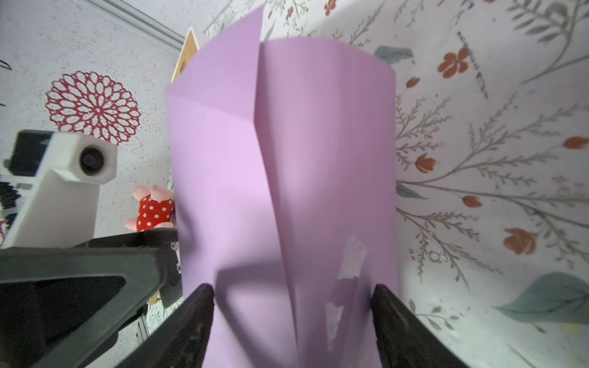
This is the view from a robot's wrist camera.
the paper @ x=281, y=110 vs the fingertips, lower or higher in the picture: higher
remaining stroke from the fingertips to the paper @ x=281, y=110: 0.9 cm
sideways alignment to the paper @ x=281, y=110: left by 0.4 cm
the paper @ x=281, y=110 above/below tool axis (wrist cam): up by 7.6 cm
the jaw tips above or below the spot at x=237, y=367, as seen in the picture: above
